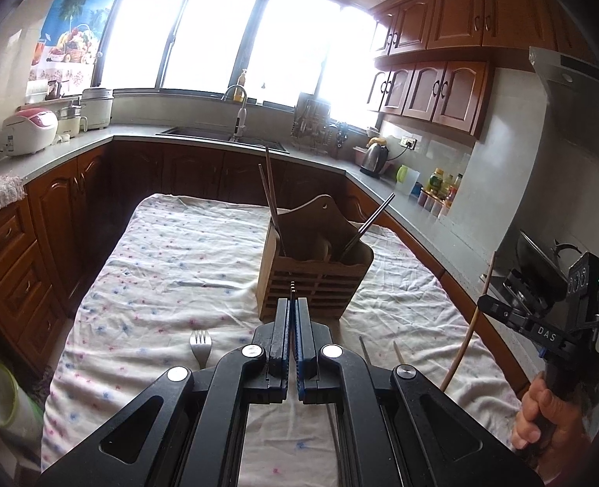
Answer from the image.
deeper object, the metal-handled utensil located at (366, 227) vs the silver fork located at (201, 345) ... metal-handled utensil
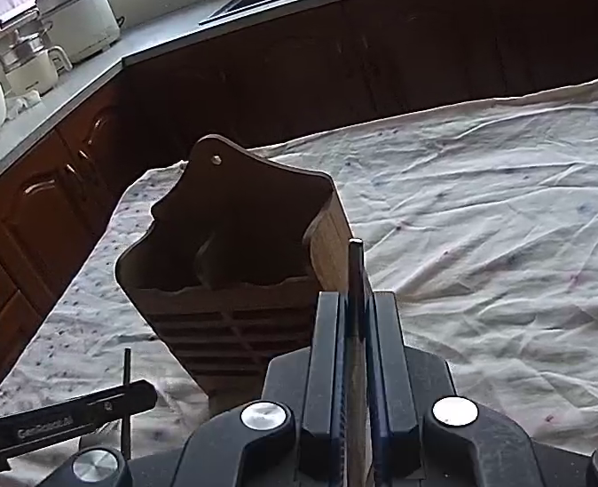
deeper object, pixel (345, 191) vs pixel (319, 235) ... pixel (345, 191)
